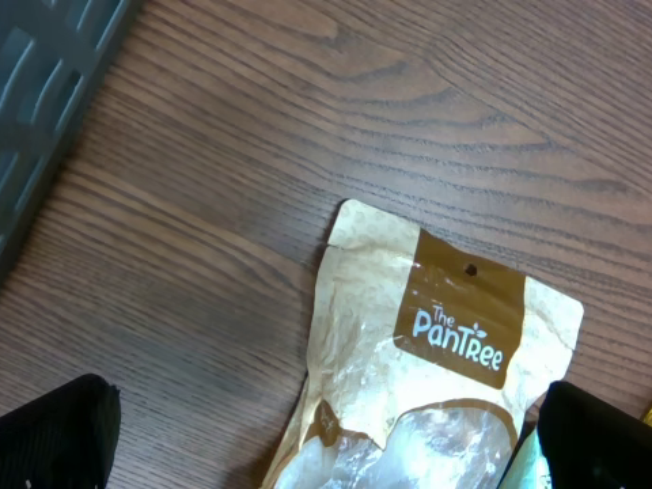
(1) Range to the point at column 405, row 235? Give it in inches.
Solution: 9.1 in
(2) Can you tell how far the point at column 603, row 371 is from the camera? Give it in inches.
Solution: 10.3 in
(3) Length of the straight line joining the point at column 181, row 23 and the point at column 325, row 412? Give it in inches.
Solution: 8.1 in
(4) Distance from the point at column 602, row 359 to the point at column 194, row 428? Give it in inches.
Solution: 9.4 in
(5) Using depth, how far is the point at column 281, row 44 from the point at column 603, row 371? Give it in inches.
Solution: 10.3 in
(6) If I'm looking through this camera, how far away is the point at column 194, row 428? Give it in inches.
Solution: 9.4 in
